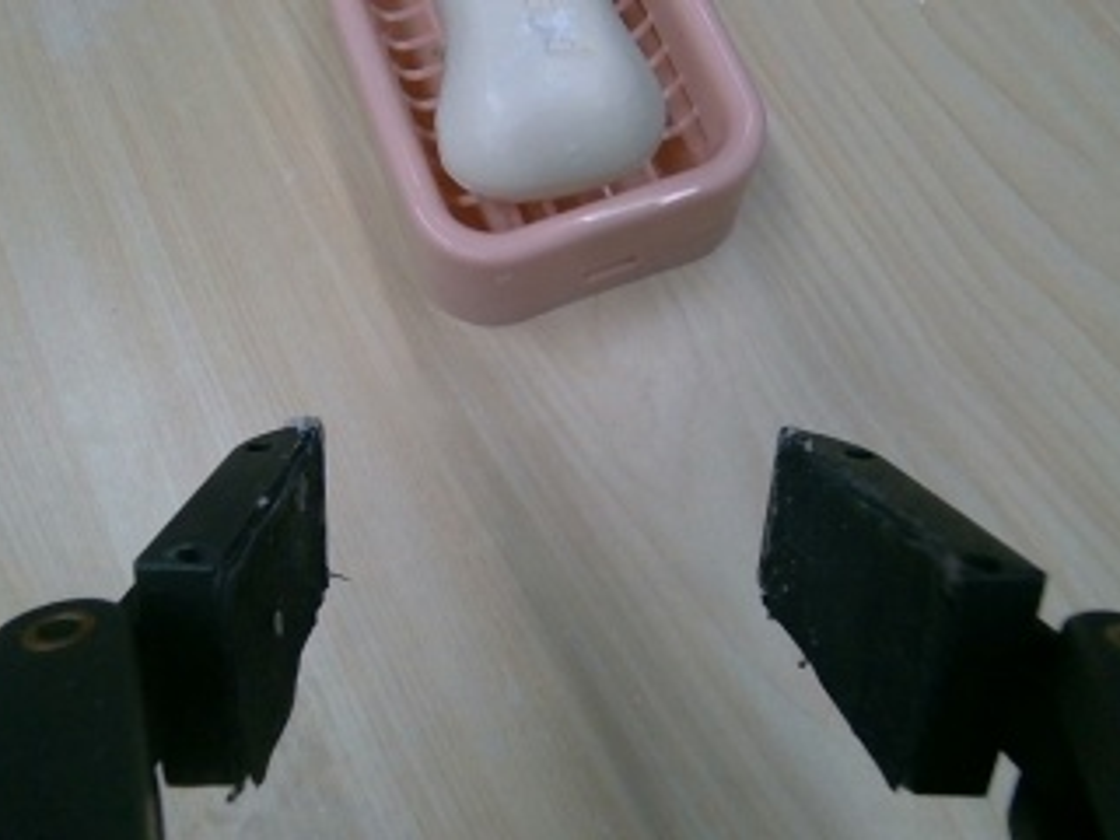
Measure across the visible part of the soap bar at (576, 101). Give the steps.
Real size ≈ 4.6 cm
Opposite edges: (442, 101), (659, 101)
Apparent size = 659 - 442 = 217 px
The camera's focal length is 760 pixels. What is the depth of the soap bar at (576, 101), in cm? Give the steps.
Depth = focal length · real size / apparent size = 760 · 4.6 / 217 = 16.1 cm
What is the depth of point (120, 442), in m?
0.193
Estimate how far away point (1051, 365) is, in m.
0.184
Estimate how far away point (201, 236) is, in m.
0.205
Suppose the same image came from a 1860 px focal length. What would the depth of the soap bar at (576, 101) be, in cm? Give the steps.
Depth = focal length · real size / apparent size = 1860 · 4.6 / 217 = 39.4 cm
